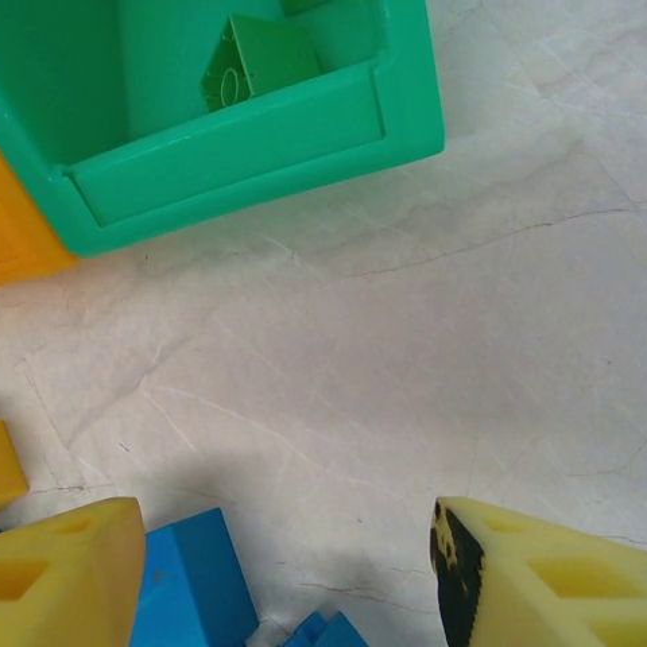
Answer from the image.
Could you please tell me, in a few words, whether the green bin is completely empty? No, it isn't empty.
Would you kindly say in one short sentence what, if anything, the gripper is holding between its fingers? The gripper isn't holding anything between its fingers.
How far are you from the blue lego located at 190,581? Measure from the fingertips. Reply in plain English. The distance separating the blue lego located at 190,581 from the fingertips is 66 mm.
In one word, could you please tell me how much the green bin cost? Unknown
